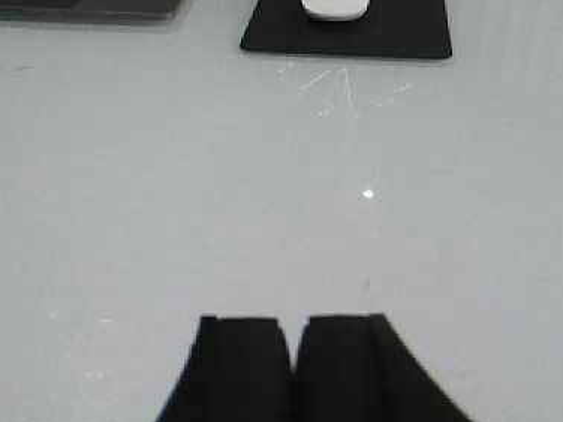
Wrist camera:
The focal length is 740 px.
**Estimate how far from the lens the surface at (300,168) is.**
The depth is 43.5 cm.

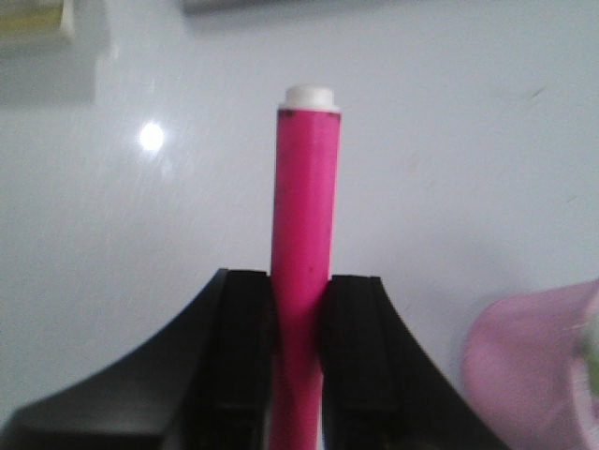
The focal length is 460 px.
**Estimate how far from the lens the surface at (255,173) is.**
The depth is 26.1 cm.

